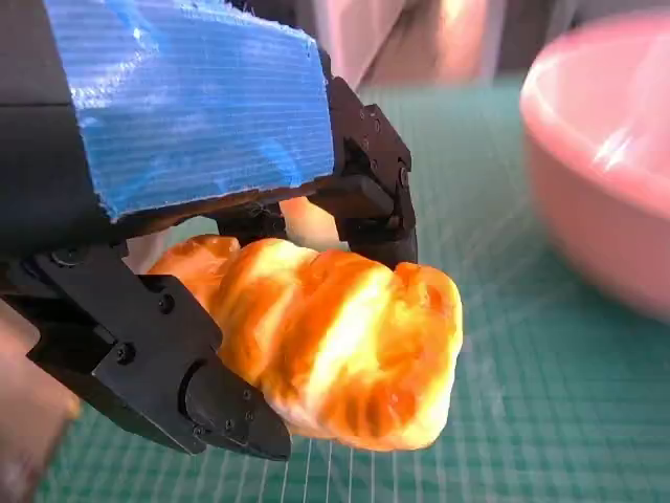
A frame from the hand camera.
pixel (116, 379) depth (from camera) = 0.071 m
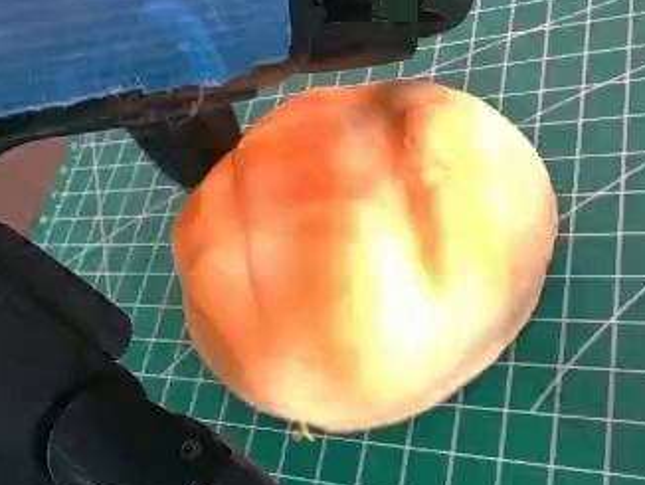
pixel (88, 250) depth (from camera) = 0.242 m
